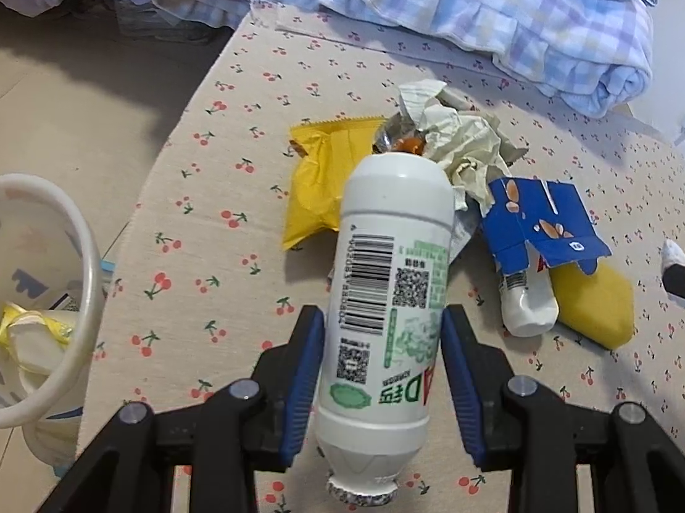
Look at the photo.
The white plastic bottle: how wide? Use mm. 34 mm
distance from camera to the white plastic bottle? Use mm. 112 mm
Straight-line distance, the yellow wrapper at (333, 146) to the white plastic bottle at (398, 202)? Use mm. 163 mm
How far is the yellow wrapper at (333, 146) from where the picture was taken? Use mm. 263 mm
